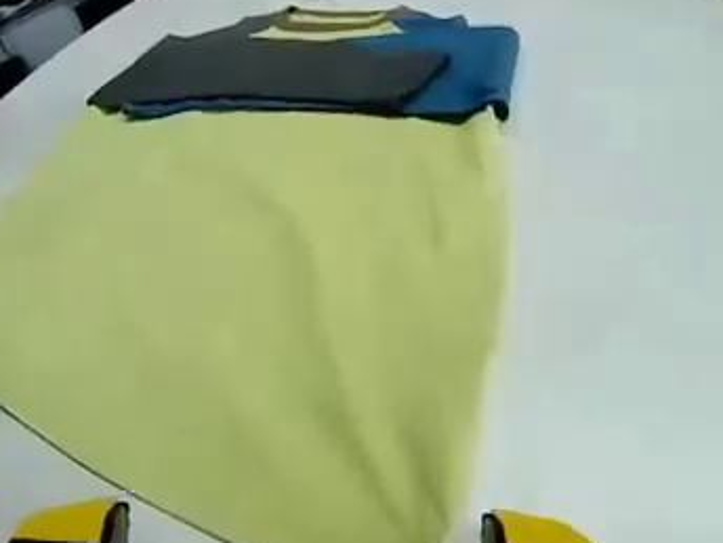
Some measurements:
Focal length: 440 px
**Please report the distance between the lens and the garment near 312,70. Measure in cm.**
about 30.1 cm

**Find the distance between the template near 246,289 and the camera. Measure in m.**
about 0.185 m

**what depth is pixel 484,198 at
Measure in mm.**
about 206 mm

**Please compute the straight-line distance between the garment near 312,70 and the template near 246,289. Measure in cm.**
about 19.4 cm

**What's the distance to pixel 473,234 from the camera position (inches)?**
about 7.6 in

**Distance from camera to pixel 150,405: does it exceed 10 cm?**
yes

